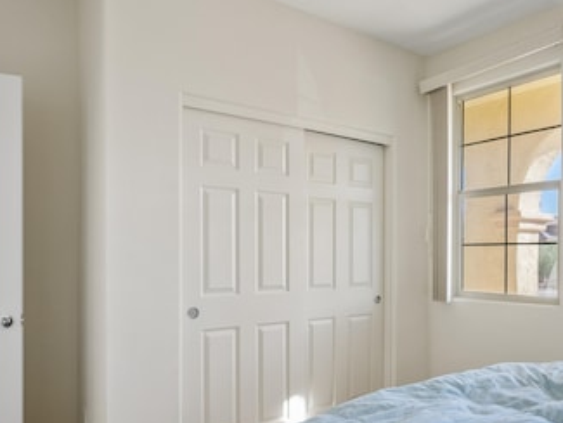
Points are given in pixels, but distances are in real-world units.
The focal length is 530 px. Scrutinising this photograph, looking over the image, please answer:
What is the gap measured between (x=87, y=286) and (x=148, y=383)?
0.60 meters

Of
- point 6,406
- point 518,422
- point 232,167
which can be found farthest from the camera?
point 232,167

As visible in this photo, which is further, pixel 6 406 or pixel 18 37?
pixel 18 37

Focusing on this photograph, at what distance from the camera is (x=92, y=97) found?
2.85 meters

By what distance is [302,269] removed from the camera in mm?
3213

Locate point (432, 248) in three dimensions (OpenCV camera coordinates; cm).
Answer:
(107, 26, 363)

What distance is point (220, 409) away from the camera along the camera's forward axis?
9.44ft

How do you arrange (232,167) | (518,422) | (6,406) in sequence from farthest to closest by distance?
1. (232,167)
2. (6,406)
3. (518,422)

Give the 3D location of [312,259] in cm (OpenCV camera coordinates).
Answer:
(21, 30, 329)

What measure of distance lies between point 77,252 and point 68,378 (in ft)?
2.22

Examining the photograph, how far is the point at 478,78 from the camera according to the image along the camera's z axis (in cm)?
337

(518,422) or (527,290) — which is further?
(527,290)

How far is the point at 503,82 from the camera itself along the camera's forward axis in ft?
10.7

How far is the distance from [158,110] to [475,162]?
202 cm

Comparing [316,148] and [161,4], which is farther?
[316,148]

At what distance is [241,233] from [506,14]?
202 cm

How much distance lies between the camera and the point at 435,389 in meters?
1.51

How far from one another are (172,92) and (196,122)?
19 centimetres

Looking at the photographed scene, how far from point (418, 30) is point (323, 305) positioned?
1856mm

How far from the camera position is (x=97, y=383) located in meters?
2.64

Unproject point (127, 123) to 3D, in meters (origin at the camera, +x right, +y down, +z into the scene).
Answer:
(-0.68, -0.39, 2.71)

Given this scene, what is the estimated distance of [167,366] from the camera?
8.81 ft

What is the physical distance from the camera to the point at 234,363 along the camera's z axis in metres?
2.94
